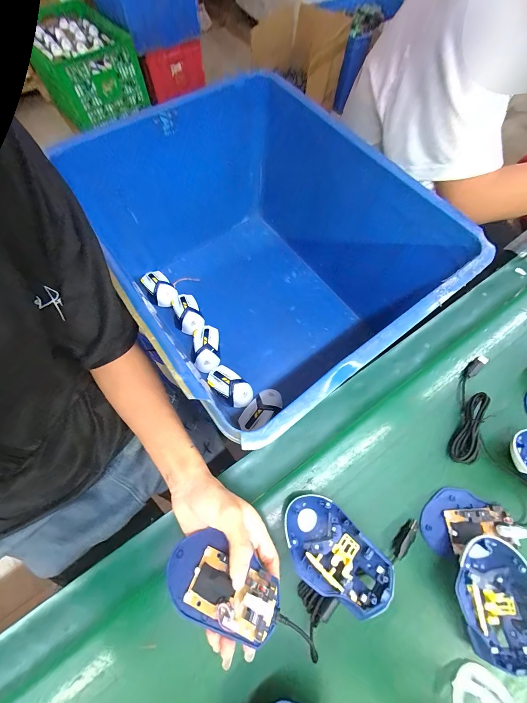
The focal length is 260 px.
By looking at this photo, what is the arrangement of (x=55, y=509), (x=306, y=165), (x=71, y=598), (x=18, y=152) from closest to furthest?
(x=18, y=152), (x=71, y=598), (x=55, y=509), (x=306, y=165)

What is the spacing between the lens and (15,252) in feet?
0.656

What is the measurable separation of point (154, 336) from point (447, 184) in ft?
1.806

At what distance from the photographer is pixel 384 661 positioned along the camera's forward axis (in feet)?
0.930

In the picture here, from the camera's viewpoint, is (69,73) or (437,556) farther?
(69,73)

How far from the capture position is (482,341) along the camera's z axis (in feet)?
1.342

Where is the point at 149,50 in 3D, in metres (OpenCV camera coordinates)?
(-0.601, -1.582, 1.382)

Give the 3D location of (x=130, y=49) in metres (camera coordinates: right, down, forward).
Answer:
(-0.693, -1.572, 1.367)

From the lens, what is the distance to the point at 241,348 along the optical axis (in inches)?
27.40

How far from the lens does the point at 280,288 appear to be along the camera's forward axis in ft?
2.476

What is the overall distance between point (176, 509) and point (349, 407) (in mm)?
255

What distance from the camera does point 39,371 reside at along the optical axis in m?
0.276

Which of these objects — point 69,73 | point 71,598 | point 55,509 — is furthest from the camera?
point 69,73

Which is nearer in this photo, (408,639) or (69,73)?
(408,639)

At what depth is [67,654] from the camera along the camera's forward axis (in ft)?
0.899

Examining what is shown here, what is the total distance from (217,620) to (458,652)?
0.263m

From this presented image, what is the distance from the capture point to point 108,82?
1.357 m

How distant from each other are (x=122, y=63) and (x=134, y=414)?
6.468 feet

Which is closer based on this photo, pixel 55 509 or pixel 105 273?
pixel 105 273

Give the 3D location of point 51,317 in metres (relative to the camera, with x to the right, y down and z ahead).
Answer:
(-0.204, -0.033, 0.253)

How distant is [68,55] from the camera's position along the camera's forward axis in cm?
133.4

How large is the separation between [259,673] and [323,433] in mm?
259

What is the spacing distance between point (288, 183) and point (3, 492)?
79.9 centimetres
